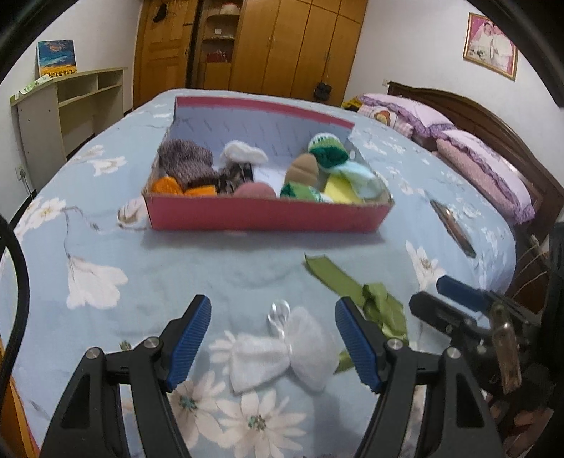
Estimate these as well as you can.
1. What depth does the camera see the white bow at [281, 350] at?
13.4 cm.
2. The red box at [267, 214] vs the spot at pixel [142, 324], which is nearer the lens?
The spot at pixel [142, 324].
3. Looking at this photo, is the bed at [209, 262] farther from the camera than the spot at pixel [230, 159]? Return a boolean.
False
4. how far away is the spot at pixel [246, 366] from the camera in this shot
12.7 cm.
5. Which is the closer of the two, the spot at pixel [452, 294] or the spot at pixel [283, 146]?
The spot at pixel [452, 294].
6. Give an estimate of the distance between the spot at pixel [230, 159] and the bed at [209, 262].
10.9 cm.
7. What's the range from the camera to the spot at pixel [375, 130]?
95.7 cm.
